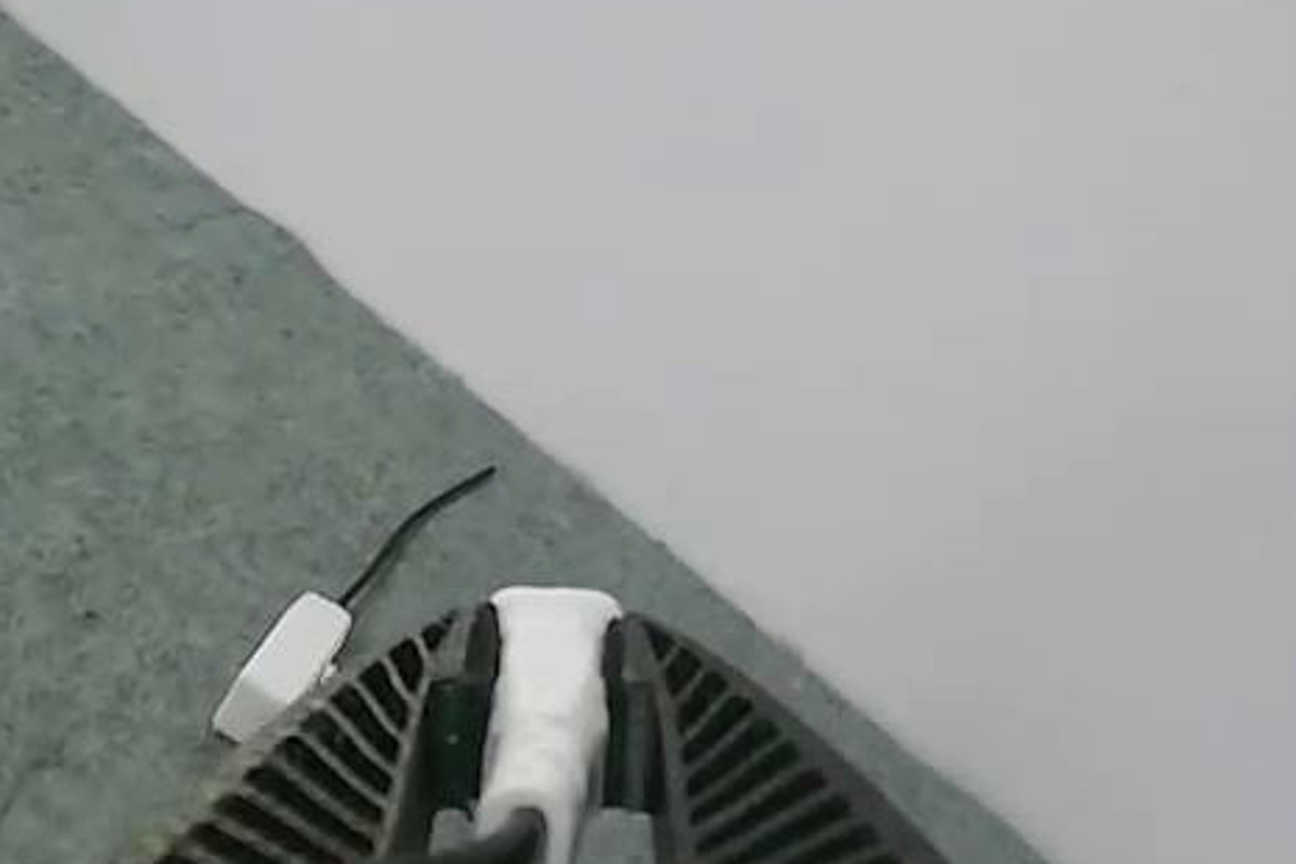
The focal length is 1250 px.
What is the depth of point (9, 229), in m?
0.512
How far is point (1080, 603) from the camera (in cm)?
50.1
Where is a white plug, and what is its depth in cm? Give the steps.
Position in the image: (550, 714)
Opposite edges: (488, 736), (602, 744)
Apparent size = sqrt((602 - 488)**2 + (744 - 736)**2) = 114 px
Actual size ~ 1.1 cm
Distance = focal length * actual size / apparent size = 1250 * 1.1 / 114 = 12.1 cm
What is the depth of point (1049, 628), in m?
0.509
